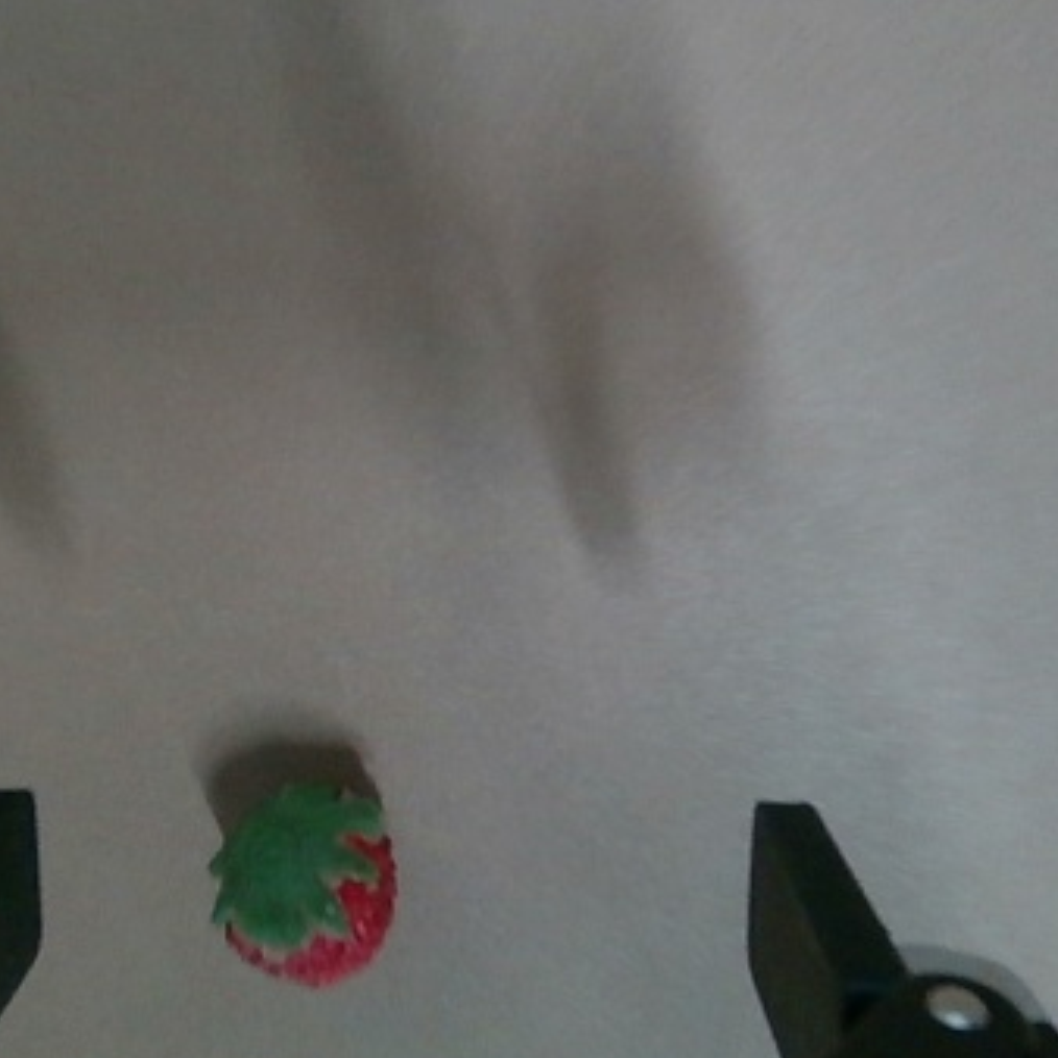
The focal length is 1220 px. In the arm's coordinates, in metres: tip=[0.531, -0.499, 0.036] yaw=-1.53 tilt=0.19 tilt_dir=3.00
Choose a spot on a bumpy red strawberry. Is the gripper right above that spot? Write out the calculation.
Bumpy red strawberry: pixel (308, 868)
Where the gripper would land: (421, 703)
Error right in the picture: about -0.018 m
Error up in the picture: about -0.017 m
Picture right, in the arm's axes = (cos(yaw), sin(yaw)) = (cos(-1.53), sin(-1.53)) = (0.041, -0.999)
Picture up, in the arm's axes = (-sin(yaw), cos(yaw)) = (0.999, 0.041)
Move = error right * picture right + error up * picture up = -0.018 * (0.041, -0.999) + (-0.017) * (0.999, 0.041) = (-0.018, 0.017) m
Target = tip + move = (0.531, -0.499) + (-0.018, 0.017) = (0.513, -0.482) m
Length of the move = sqrt((-0.018)^2 + 0.017^2) = 0.025 m
Lined up (within 0.02 m)? 0.025 >= 0.02, so no
